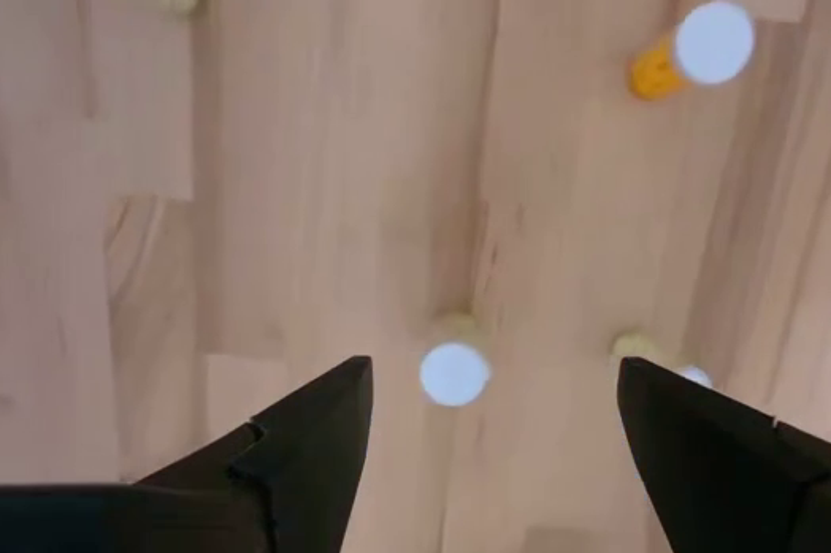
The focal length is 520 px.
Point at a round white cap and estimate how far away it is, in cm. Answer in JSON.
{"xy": [454, 365], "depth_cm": 19.4}
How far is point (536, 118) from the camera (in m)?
0.235
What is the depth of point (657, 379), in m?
0.093
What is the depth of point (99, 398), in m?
0.269
